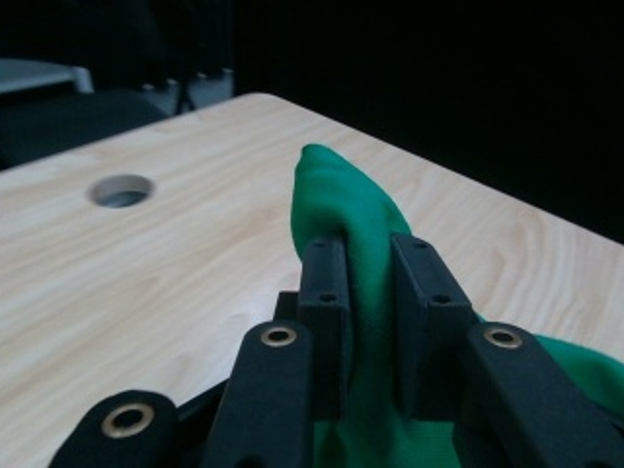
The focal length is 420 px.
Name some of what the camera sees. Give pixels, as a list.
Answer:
- fabric (351,209)

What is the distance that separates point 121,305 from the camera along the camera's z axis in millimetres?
258

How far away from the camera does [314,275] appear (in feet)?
0.269

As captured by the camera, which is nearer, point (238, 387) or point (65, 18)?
point (238, 387)

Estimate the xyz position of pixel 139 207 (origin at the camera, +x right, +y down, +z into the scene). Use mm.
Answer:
(-135, -21, 334)

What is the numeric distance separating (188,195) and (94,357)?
15.7 centimetres

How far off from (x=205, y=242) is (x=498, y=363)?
268 millimetres

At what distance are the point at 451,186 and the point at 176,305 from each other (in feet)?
0.899

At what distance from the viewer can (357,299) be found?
0.293ft

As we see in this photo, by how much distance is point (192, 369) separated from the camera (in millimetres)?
228

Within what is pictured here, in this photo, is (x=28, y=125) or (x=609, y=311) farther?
(x=28, y=125)

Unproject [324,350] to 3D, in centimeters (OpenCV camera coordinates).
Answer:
(0.2, 2.0, 7.3)

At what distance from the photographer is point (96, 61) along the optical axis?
0.799 metres

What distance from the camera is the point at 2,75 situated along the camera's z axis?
1.491m

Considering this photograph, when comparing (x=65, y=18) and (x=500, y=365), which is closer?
(x=500, y=365)

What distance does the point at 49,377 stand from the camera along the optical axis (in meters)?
0.217

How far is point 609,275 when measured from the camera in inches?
12.61

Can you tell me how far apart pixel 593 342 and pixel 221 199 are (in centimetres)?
28.7
